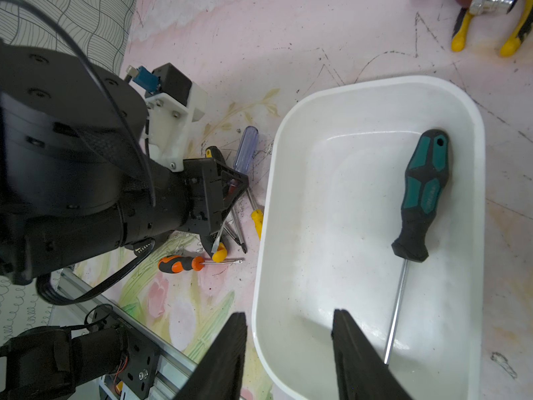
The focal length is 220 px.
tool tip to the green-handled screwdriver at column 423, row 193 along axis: 0.108 metres
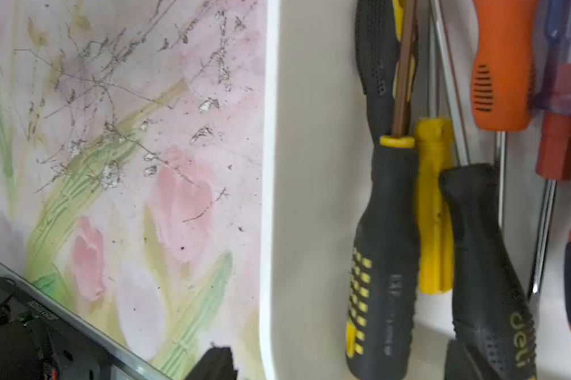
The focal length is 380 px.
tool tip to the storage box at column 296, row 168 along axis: 0.063 metres
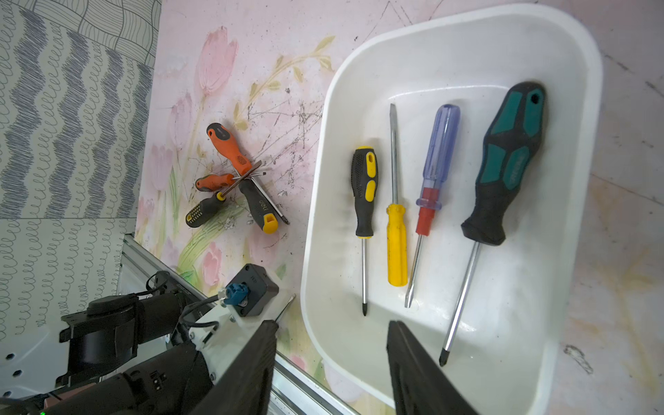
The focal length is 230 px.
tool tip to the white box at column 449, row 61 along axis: 0.148 metres
